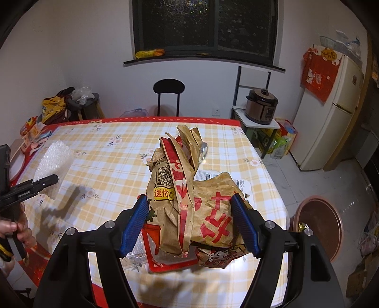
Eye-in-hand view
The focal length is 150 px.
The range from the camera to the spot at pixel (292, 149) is 145.9 cm.
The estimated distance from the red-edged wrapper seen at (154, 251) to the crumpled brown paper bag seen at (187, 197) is 14.9 cm.
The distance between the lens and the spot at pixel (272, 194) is 30.7 cm.
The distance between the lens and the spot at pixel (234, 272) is 21.4 cm.
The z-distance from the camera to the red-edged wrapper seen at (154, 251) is 18.7 cm.
